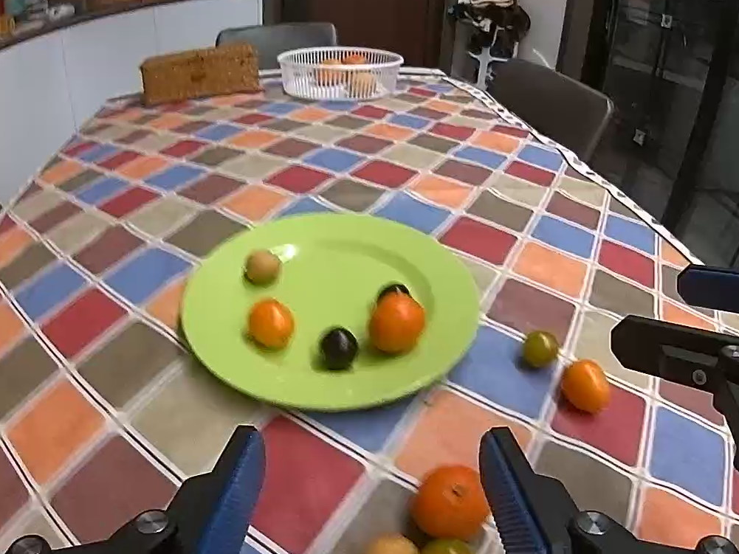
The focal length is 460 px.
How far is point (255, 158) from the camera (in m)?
0.573
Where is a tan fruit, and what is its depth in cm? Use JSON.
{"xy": [260, 266], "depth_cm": 34.9}
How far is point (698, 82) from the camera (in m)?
1.103
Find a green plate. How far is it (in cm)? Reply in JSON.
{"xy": [348, 262], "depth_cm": 39.0}
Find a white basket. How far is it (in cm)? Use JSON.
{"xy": [340, 72], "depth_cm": 77.6}
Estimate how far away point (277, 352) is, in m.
0.306
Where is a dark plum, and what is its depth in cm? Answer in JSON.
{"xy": [338, 347], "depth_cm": 28.5}
